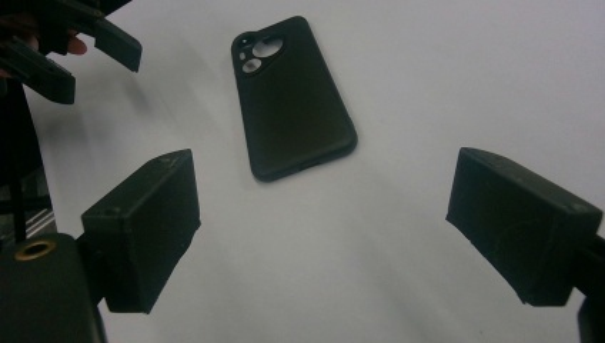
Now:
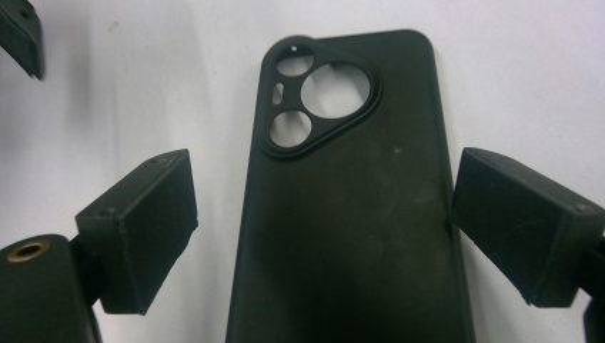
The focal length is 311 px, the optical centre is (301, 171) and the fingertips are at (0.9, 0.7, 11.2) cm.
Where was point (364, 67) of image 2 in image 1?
[279, 35]
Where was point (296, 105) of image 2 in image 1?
[251, 57]
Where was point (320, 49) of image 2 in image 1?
[256, 34]
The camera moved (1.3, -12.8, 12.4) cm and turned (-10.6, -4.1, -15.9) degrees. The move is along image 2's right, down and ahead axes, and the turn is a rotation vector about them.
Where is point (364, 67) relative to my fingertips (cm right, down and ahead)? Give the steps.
In image 1: (279, 35)
Lens distortion: small
Corrected for the turn = (279, 35) rotated by (10.6, 4.1, 15.9) degrees = (351, -38)
Disparity in y = -38 - 67 = -105 px
Pixels from centre = -38 - 171 = -209 px
Depth = (focal length * move down - pixels from centre * move ahead) / disparity = (311 * (-12.8) - (-209) * 12.4) / (-105) = (-3980.8 - (-2591.6)) / (-105) = -1389.2 / (-105) = 13.2 cm
Right of the camera = (x - centre x) * depth / focal length = (364 - 301) * 13.2 / 311 = 2.7 cm
Down from the camera = (y - centre y) * depth / focal length = (67 - 171) * 13.2 / 311 = -4.4 cm
From the fingertips = (right, down, depth) - fingertips = (2.7, -4.4, 13.2) - (0.9, 0.7, 11.2) = (1.8, -5.1, 2.0) cm
Would the fingertips close on that exact spot? no
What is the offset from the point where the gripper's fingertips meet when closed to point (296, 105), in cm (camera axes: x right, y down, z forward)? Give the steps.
In image 1: (251, 57)
Lens distortion: small
Corrected for the turn = (251, 57) rotated by (10.6, 4.1, 15.9) degrees = (314, -20)
Disparity in y = -20 - 105 = -125 px
Pixels from centre = -20 - 171 = -191 px
Depth = (focal length * move down - pixels from centre * move ahead) / disparity = (311 * (-12.8) - (-191) * 12.4) / (-125) = (-3980.8 - (-2368.4)) / (-125) = -1612.4 / (-125) = 12.9 cm
Right of the camera = (x - centre x) * depth / focal length = (296 - 301) * 12.9 / 311 = -0.2 cm
Down from the camera = (y - centre y) * depth / focal length = (105 - 171) * 12.9 / 311 = -2.7 cm
From the fingertips = (right, down, depth) - fingertips = (-0.2, -2.7, 12.9) - (0.9, 0.7, 11.2) = (-1.1, -3.4, 1.7) cm
Would the fingertips close on that exact spot? no
